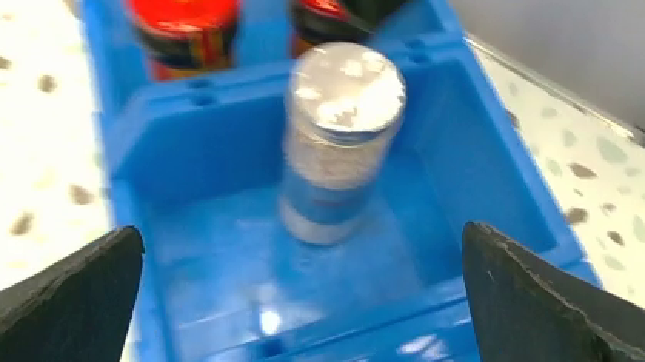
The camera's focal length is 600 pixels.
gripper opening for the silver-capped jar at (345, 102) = 5 centimeters
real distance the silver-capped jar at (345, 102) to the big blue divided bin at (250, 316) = 17 centimeters
